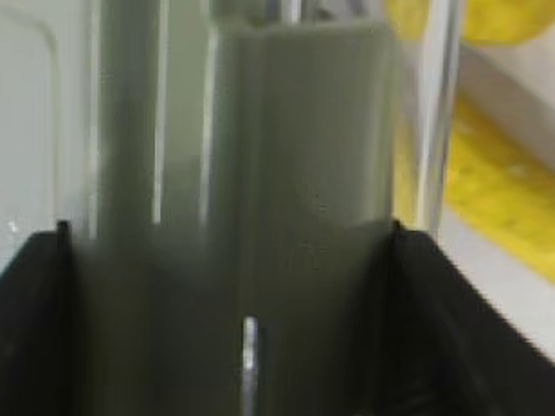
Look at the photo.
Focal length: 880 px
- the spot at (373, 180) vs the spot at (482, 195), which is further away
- the spot at (482, 195)
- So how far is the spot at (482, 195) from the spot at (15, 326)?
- roughly 26.7 cm
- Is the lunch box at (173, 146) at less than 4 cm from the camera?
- nope
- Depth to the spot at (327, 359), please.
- roughly 10.6 cm
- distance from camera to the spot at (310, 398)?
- roughly 10.6 cm
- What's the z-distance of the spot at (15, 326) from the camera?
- roughly 9.0 cm
